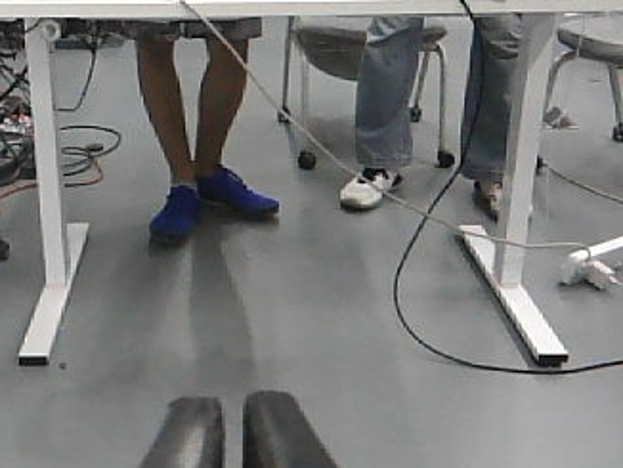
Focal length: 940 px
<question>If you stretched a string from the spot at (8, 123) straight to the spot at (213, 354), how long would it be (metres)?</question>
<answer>1.41 m</answer>
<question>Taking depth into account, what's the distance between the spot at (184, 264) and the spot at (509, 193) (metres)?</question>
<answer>0.80 m</answer>
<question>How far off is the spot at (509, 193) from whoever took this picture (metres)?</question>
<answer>2.19 m</answer>
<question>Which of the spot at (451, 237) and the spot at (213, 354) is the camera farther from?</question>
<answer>The spot at (451, 237)</answer>
